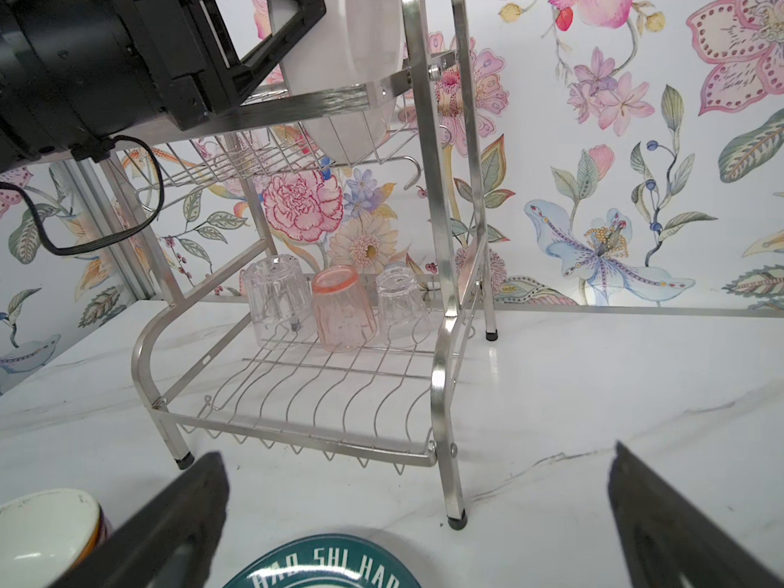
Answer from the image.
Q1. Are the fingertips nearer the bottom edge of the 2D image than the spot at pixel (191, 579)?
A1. no

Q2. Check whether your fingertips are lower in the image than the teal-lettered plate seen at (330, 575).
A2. no

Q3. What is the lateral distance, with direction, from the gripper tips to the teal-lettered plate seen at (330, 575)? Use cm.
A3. left 6.1 centimeters

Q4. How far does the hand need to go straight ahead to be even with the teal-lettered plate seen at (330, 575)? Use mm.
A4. 99 millimeters

